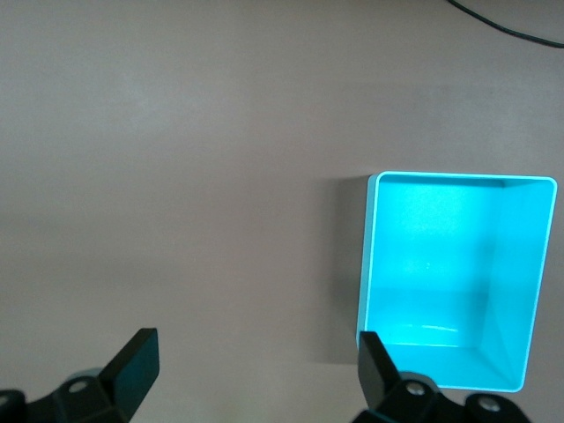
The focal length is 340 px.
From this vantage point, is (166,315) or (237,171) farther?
(166,315)

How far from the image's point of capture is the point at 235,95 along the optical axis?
535 mm

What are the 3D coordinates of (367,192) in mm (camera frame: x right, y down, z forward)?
(134, -33, 554)

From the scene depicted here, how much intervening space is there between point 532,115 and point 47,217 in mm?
814

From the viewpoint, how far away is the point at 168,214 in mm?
575

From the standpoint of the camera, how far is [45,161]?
1.859 ft

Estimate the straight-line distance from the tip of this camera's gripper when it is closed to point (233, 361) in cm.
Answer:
51.2

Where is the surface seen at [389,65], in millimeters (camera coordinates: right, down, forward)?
(160, -225, 518)

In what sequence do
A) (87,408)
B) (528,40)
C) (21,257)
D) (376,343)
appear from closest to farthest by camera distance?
(87,408), (376,343), (528,40), (21,257)

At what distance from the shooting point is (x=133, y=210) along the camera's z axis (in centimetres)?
57.6

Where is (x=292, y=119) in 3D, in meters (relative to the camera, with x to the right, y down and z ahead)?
(0.012, -0.147, 0.538)

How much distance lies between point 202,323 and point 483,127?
1.878ft

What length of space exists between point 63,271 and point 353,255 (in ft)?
1.679

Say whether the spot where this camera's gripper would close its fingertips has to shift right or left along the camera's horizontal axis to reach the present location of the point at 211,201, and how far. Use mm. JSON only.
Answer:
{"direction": "left", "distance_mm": 110}

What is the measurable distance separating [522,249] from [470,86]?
0.851ft

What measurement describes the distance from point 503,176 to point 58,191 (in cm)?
69.5

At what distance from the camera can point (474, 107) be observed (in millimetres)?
524

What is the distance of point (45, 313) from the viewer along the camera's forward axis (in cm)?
61.9

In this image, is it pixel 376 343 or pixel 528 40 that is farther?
pixel 528 40

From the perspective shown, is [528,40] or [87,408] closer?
[87,408]

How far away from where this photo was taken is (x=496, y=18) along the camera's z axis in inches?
19.71

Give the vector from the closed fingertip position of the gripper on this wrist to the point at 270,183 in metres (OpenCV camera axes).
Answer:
(-0.011, -0.107, 0.395)

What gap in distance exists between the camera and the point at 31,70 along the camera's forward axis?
54.0cm

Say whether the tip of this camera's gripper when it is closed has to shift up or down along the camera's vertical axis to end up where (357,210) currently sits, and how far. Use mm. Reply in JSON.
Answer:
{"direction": "up", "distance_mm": 64}

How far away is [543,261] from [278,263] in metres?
0.385

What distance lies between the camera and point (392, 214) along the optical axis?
557 millimetres

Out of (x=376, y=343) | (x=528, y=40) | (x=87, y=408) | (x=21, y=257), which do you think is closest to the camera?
(x=87, y=408)
